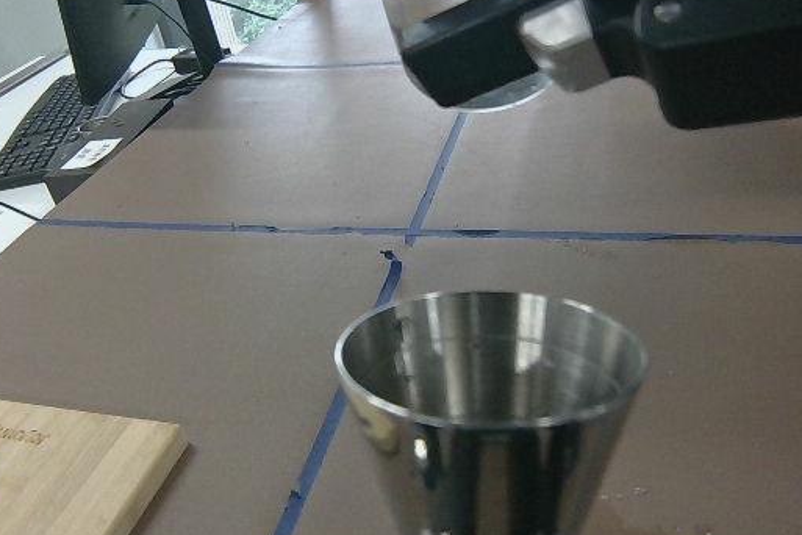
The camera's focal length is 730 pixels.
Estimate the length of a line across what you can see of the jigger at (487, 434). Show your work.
Physical size ≈ 6.3 cm
Opposite edges: (366, 434), (621, 434)
Size in pixels = 621 − 366 = 255 px
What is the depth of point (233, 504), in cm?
41.8
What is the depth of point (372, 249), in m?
0.620
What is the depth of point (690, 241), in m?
0.570
